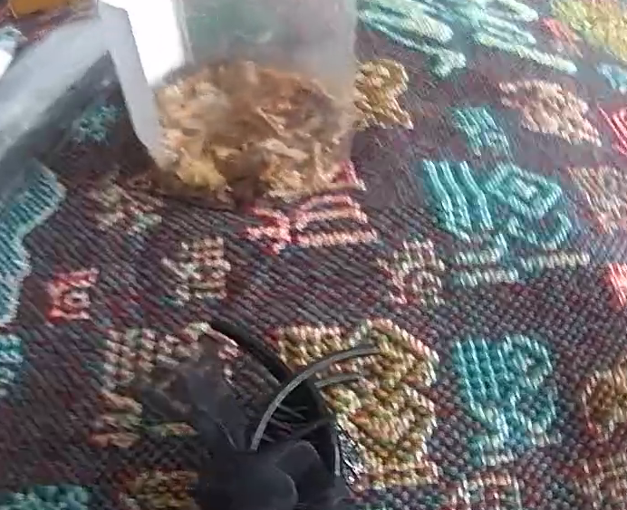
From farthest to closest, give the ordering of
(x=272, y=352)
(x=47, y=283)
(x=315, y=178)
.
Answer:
(x=315, y=178)
(x=47, y=283)
(x=272, y=352)

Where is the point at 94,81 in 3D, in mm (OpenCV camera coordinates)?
(-98, -86, 242)

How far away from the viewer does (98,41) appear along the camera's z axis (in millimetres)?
272

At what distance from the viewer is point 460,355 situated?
162 millimetres

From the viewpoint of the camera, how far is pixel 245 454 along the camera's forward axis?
0.432 feet

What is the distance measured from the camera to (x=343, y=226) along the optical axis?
0.635 feet

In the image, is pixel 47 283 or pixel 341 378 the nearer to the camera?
pixel 341 378

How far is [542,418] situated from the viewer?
0.487ft

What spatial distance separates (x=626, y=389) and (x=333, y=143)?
0.423ft

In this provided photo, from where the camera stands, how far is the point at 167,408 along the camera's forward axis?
150 millimetres

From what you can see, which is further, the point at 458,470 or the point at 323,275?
the point at 323,275

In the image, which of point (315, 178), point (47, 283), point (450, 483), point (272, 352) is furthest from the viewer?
point (315, 178)

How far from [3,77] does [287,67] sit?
18.9 cm

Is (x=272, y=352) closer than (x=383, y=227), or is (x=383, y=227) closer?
(x=272, y=352)

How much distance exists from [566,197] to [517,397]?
94 millimetres

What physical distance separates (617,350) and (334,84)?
0.410ft

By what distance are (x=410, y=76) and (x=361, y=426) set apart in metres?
0.18

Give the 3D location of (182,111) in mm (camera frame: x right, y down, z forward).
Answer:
(-41, -48, 176)

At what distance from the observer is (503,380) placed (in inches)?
6.15

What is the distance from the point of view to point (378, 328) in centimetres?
16.8

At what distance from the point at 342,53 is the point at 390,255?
0.226 ft

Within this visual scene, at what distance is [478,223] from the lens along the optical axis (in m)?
0.20

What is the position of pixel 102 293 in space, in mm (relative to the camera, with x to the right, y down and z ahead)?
(-70, 11, 178)
